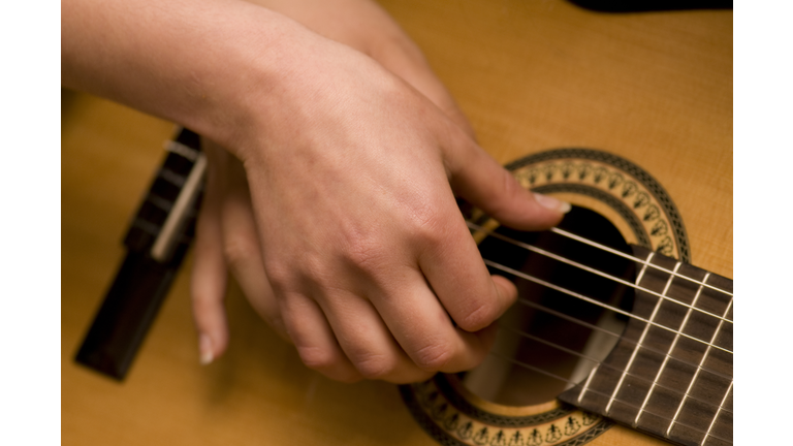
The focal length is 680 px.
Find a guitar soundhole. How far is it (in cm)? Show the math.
Position in the image: (550, 314)
Opposite edges: (507, 405), (600, 217)
Size in pixels = √((600 - 507)² + (405 - 217)²) = 210 px
Actual size ≈ 8.2 cm
Depth = focal length · actual size / size in pixels = 680 · 8.2 / 210 = 26.6 cm
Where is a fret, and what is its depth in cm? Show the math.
Position in the image: (641, 338)
Opposite edges: (606, 414), (678, 263)
Size in pixels = √((678 - 606)² + (414 - 263)²) = 167 px
Actual size ≈ 5.5 cm
Depth = focal length · actual size / size in pixels = 680 · 5.5 / 167 = 22.4 cm
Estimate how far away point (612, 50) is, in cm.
25.1
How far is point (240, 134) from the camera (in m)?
0.210
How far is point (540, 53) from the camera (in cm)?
25.8
